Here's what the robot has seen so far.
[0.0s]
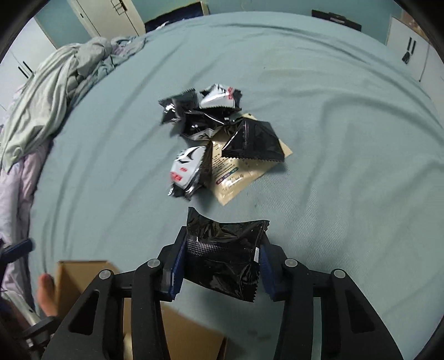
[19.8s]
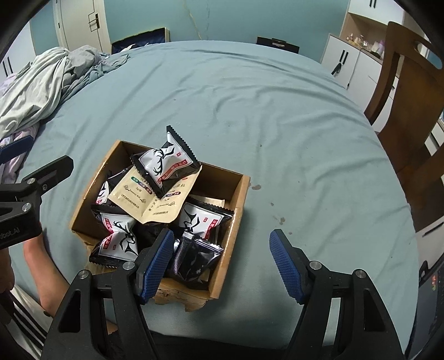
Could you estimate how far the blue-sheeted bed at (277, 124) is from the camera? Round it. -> 13 in
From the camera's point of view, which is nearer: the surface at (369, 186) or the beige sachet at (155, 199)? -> the beige sachet at (155, 199)
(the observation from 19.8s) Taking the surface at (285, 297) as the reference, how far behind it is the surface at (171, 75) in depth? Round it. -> 10 in
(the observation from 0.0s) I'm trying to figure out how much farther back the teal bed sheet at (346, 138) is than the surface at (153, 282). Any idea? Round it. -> 3 in
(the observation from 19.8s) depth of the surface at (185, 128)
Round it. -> 12 in
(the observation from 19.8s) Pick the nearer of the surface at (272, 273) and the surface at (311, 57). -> the surface at (272, 273)
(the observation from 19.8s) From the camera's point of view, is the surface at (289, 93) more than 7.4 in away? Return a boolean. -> true
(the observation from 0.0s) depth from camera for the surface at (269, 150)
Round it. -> 6 in
